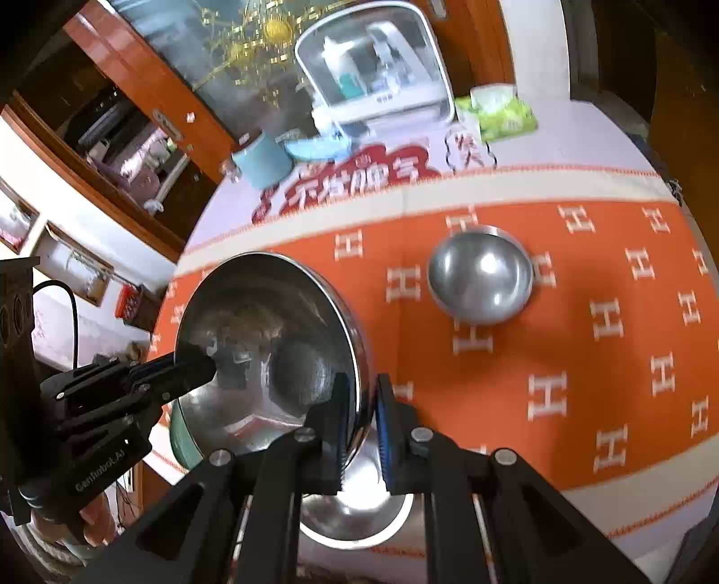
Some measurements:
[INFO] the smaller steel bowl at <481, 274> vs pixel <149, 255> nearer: The smaller steel bowl at <481, 274>.
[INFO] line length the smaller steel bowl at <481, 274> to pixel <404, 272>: 105 millimeters.
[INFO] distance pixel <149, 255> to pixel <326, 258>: 1408 millimeters.
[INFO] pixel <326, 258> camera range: 413 millimeters.
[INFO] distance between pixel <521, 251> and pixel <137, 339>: 1969 millimeters.
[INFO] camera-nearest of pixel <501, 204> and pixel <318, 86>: Pixel <501, 204>.
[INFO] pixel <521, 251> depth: 240 millimeters.
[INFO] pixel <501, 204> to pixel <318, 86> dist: 396 millimeters.
